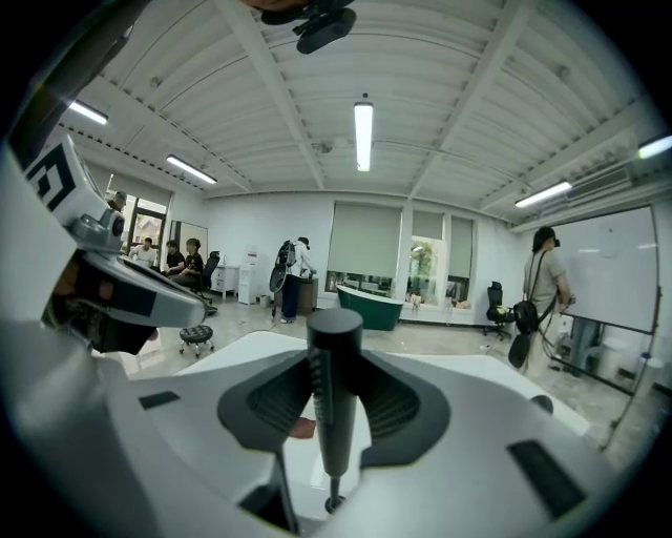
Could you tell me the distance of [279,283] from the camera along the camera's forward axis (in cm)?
227.1

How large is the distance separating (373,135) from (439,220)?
7.761ft

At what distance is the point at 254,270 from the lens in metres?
3.226

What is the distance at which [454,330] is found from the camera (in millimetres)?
2759

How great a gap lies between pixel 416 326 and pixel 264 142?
14.036 feet

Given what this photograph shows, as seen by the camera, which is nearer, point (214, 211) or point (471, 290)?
point (471, 290)

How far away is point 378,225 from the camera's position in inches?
131.62

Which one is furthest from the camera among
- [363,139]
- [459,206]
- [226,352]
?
[459,206]

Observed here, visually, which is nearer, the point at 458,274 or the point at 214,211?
the point at 458,274

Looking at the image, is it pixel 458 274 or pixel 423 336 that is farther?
pixel 458 274

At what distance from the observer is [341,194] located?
130.34 inches

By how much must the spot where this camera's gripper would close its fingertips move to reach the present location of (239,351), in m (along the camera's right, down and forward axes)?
(-0.472, 0.334, 0.545)

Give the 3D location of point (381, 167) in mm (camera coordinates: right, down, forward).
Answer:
(756, -1839, 2472)

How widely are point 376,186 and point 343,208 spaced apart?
0.847 meters

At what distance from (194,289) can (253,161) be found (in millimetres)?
2636

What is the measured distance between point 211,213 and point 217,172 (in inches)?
57.32

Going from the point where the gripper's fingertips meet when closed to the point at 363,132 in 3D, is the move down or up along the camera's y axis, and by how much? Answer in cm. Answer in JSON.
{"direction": "up", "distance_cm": 158.0}

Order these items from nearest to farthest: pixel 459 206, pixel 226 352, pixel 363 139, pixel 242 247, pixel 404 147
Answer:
pixel 226 352 < pixel 363 139 < pixel 404 147 < pixel 459 206 < pixel 242 247

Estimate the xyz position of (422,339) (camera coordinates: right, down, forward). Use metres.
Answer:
(1.372, 1.119, 2.320)

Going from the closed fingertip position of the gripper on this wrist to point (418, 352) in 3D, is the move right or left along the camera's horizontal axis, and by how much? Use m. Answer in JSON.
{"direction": "right", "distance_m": 1.096}

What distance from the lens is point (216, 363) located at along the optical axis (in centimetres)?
50.9

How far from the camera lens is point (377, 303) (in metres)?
2.532

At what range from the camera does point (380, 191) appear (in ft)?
9.821

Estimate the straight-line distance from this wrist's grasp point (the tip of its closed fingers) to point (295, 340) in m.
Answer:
0.810

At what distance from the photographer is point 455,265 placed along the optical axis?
3116 mm

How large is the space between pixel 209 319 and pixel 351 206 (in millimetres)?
3428

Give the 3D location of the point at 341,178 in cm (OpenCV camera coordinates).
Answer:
(6.0, -191.8, 298.8)
